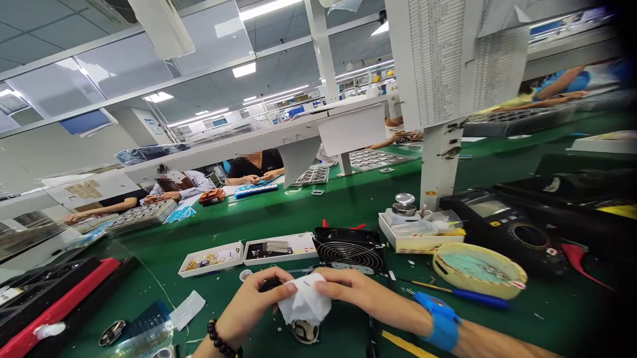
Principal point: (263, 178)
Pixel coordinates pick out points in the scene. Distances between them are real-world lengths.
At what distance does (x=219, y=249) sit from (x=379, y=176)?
32.77 inches

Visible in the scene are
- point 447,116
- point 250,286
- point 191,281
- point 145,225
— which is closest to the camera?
point 250,286

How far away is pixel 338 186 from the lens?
83.1cm

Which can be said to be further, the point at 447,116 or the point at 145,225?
the point at 145,225

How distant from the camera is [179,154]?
34.0 cm

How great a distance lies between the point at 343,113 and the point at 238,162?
0.926 m

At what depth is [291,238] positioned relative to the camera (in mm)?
453

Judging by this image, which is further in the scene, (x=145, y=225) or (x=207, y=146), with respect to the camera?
(x=145, y=225)

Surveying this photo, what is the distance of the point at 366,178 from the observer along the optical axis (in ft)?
2.627

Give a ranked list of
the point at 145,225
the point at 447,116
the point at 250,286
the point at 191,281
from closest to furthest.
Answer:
the point at 250,286 → the point at 447,116 → the point at 191,281 → the point at 145,225

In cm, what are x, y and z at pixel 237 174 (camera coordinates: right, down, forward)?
(-20.4, -4.5, 120.1)

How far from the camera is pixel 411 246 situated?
31.9cm

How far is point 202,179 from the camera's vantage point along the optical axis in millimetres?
1336

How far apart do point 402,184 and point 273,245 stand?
705 millimetres

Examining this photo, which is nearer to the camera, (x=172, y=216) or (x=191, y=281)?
(x=191, y=281)

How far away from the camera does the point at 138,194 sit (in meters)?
1.464

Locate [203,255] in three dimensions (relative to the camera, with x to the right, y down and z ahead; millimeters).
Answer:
(-188, 316, 478)

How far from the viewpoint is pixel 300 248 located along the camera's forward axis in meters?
0.426

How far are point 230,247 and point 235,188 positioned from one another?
2.118 feet

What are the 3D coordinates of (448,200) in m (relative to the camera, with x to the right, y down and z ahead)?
(0.370, 0.058, 0.311)

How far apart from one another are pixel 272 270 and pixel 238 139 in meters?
0.339

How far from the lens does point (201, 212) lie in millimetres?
1116

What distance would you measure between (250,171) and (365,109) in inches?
37.44
